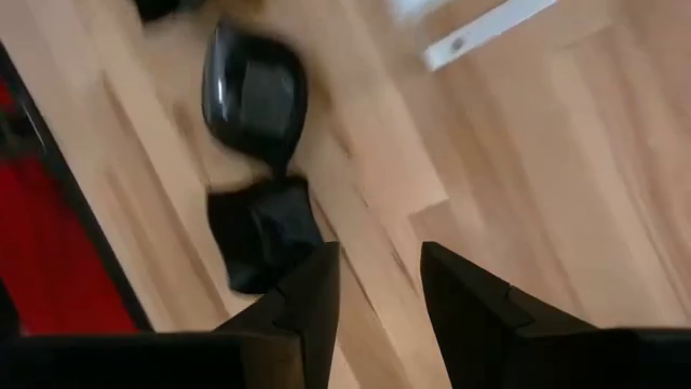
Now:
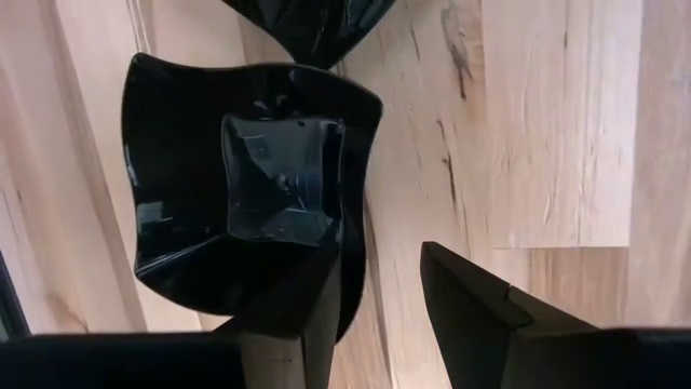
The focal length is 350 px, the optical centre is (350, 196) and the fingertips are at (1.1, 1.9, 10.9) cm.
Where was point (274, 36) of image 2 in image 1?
[260, 157]
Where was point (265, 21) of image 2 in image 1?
[255, 156]
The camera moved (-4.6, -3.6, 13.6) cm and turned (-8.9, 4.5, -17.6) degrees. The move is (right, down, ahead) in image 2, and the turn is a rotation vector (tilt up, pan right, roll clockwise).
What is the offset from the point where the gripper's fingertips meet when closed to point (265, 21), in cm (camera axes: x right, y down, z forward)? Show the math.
In image 1: (255, 156)
Lens distortion: too large to triangulate
Depth ≈ 11.6 cm
Right of the camera = (x - centre x) · depth / focal length = (265 - 350) · 11.6 / 350 = -2.8 cm
Down from the camera = (y - centre y) · depth / focal length = (21 - 196) · 11.6 / 350 = -5.8 cm
From the fingertips = (right, down, depth) - fingertips = (-2.8, -5.8, 11.6) - (1.1, 1.9, 10.9) = (-3.9, -7.7, 0.7) cm
If I closed now, would that point be between the fingertips? no
